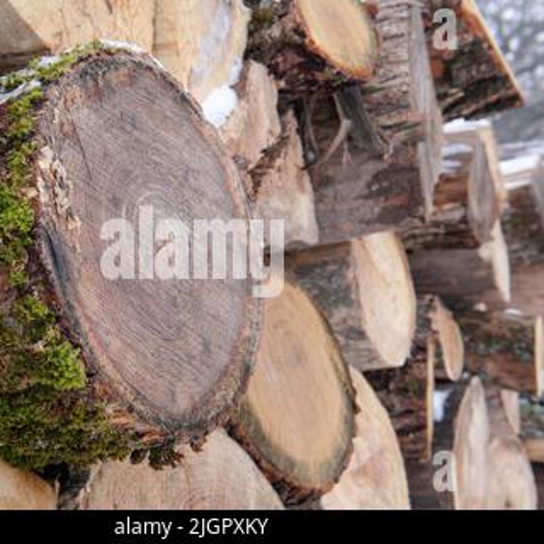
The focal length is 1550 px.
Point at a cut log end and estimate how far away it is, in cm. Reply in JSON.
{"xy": [128, 199], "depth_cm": 126.6}
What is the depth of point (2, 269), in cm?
117.8
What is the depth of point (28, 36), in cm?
132.6
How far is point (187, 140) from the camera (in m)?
1.341
